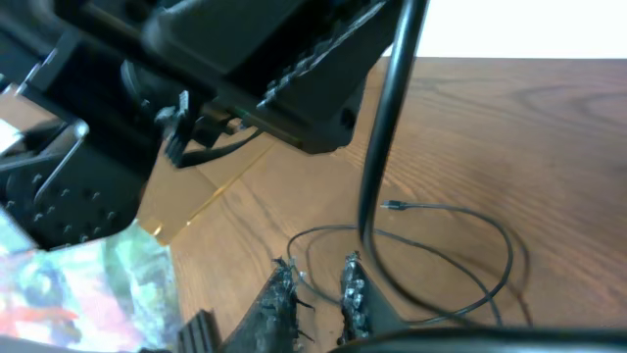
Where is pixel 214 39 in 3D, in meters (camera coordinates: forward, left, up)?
(0.073, 0.022, 0.031)

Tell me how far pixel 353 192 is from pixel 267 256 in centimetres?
19.9

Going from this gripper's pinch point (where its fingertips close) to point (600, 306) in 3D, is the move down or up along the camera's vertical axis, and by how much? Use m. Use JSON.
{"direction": "down", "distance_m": 0.086}

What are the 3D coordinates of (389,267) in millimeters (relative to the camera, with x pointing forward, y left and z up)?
(439, -109, -127)

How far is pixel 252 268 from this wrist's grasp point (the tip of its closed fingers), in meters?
0.537

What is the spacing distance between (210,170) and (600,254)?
792 millimetres

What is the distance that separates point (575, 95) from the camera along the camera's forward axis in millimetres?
459

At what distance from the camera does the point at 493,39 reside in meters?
0.602

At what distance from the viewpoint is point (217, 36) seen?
7.2 cm

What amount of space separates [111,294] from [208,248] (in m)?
0.363

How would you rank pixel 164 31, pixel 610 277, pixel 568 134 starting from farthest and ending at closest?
1. pixel 568 134
2. pixel 610 277
3. pixel 164 31

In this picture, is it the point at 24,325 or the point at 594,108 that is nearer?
the point at 594,108

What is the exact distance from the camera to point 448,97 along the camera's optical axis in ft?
2.038

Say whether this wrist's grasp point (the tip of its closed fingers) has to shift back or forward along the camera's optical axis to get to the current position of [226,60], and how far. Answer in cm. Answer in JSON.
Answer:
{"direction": "back", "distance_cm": 1.8}

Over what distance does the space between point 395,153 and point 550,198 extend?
0.854 ft

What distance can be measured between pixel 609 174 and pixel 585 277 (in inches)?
5.32

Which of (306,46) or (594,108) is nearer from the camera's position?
(306,46)

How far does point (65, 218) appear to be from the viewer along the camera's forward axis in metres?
0.156

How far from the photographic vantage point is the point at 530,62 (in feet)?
1.835

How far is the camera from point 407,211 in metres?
0.490

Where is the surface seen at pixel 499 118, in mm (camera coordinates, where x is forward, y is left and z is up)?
(511, -306, 92)

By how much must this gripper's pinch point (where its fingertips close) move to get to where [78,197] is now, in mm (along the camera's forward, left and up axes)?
(59, 113, 24)

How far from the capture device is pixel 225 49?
7.5 centimetres

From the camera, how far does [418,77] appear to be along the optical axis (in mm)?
728

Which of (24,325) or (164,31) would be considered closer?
(164,31)

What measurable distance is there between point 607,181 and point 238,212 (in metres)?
0.661

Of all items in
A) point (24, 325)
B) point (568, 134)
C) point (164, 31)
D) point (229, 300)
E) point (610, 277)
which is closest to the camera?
point (164, 31)
